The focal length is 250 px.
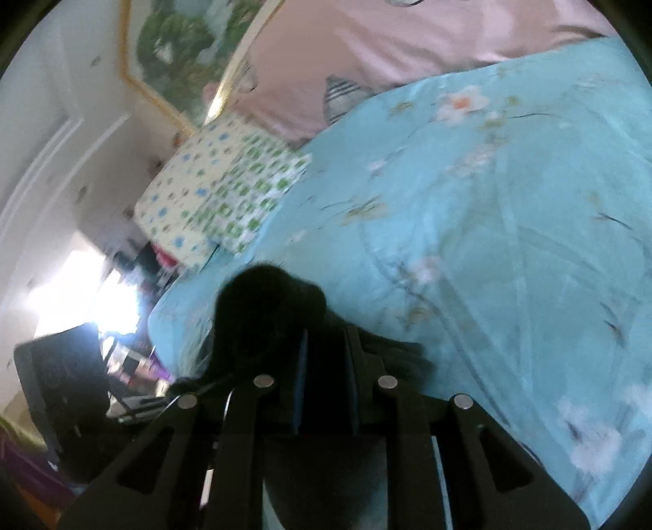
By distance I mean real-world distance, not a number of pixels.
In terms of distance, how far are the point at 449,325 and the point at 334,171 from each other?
1.326 ft

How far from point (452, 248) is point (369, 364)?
12.9cm

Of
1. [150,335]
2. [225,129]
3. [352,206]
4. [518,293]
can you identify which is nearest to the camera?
[518,293]

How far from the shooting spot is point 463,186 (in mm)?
203

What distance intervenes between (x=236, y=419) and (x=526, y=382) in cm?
11.7

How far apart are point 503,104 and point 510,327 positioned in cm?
28.8

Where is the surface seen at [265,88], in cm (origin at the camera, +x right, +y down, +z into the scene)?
(-16.3, -50.4, 55.3)

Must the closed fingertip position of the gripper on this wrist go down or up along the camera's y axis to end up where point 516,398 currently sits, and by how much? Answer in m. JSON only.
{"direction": "down", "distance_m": 0.020}

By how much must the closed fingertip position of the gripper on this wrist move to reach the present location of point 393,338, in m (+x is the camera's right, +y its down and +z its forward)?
(0.047, 0.012, 0.037)

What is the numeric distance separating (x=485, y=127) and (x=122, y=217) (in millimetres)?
3345

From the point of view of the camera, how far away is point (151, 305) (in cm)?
227.7

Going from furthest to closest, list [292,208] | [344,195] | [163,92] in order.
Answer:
[163,92] > [292,208] > [344,195]

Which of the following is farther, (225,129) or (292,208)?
(225,129)

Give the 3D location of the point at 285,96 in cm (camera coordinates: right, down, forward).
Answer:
(-10.5, -46.7, 55.8)

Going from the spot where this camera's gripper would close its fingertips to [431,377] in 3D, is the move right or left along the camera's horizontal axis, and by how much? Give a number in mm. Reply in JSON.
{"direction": "right", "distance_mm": 58}

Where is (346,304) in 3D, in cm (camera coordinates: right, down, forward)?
(2.1, 3.3, 23.3)

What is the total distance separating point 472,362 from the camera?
10.5 centimetres

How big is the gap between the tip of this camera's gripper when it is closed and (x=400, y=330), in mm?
64

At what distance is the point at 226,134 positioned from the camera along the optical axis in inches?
26.97

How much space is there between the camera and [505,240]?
0.135 meters

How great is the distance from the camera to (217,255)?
29.51 inches

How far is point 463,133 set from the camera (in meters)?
0.243

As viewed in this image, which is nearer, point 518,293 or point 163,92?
point 518,293

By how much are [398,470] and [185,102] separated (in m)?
1.678

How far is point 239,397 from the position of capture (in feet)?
0.234

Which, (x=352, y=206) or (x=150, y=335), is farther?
(x=150, y=335)

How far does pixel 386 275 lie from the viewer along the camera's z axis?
21.7cm
